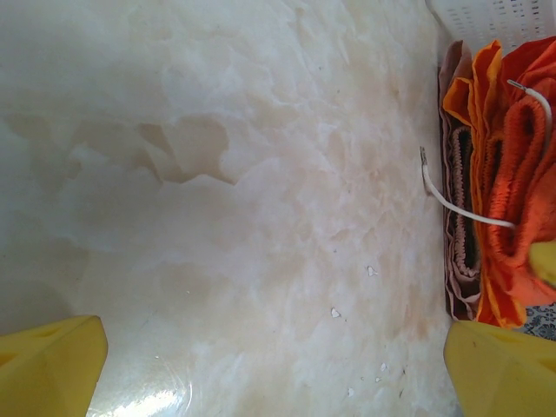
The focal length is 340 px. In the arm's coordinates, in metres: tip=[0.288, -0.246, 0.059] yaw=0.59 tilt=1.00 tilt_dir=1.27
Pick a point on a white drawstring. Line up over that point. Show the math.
White drawstring: at (473, 215)
Where the gripper would land: (177, 314)
Offset right in the image ≈ 0.299 m
Offset up in the image ≈ 0.056 m
Image right, in the arm's axes = (cos(yaw), sin(yaw)) = (cos(0.59), sin(0.59)) = (0.831, 0.556)
Image up, in the arm's axes = (-sin(yaw), cos(yaw)) = (-0.556, 0.831)
Move = offset right × image right + offset up × image up = 0.299 × (0.831, 0.556) + 0.056 × (-0.556, 0.831) = (0.217, 0.213) m
Goal = tip + move = (0.288, -0.246) + (0.217, 0.213) = (0.505, -0.033) m
Distance to move = √(0.217² + 0.213²) = 0.304 m
Lined up before the move (within 0.02 m)? 0.304 ≥ 0.02, so no
